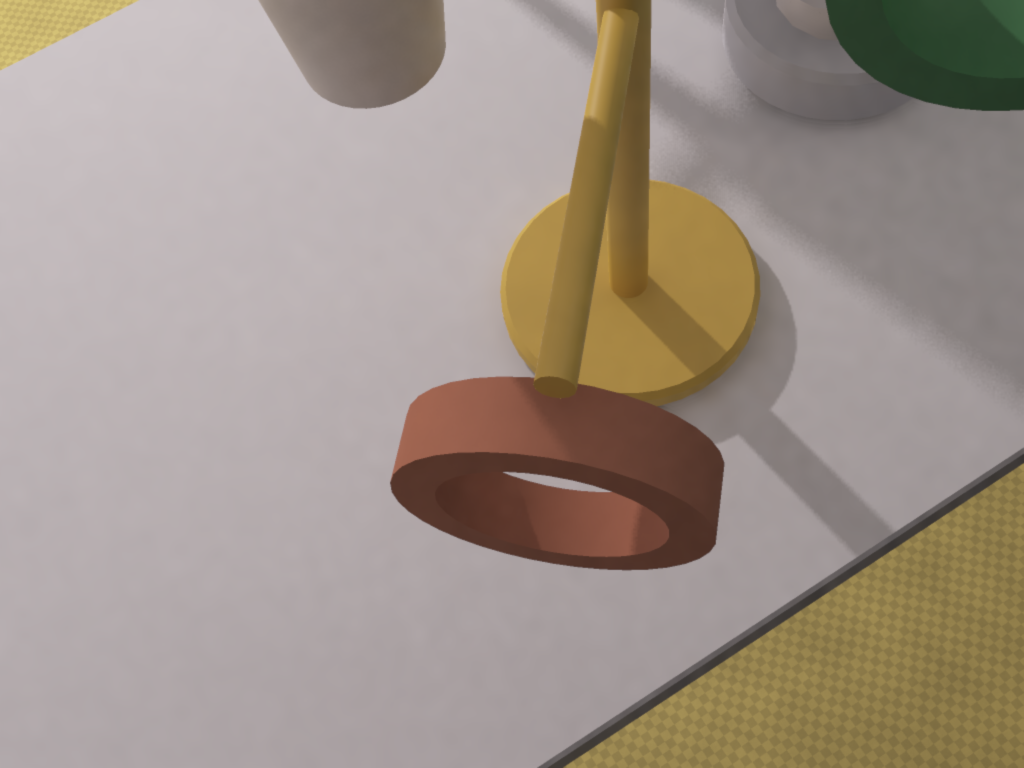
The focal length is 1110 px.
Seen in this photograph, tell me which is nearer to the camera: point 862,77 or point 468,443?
point 468,443

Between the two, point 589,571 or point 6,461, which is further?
point 6,461

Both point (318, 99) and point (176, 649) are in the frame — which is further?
point (318, 99)

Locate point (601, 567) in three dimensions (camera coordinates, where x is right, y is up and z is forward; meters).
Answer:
(0.032, -0.066, 0.398)

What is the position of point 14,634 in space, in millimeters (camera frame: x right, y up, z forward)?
(-227, -114, 509)

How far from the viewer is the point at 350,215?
0.592 meters

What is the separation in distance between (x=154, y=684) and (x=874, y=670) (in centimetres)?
83.6

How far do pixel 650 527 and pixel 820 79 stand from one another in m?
0.293

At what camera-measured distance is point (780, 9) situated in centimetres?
57.6

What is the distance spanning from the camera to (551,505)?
399 millimetres

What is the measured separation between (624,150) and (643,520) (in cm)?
14.8

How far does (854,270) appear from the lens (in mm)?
546

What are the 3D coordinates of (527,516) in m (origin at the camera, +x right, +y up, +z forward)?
(0.006, -0.047, 0.396)

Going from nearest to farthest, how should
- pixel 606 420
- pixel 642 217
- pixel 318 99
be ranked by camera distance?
1. pixel 606 420
2. pixel 642 217
3. pixel 318 99

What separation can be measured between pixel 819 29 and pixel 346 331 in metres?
0.283

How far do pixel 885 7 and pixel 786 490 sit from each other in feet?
0.824

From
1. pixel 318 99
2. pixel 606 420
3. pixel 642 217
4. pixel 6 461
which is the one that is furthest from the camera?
pixel 318 99

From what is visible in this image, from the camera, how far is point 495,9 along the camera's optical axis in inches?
25.37

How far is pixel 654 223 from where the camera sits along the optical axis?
55.3 centimetres

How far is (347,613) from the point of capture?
19.57 inches

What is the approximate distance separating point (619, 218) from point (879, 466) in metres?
0.163

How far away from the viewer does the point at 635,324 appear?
0.530m

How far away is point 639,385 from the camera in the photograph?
516 mm
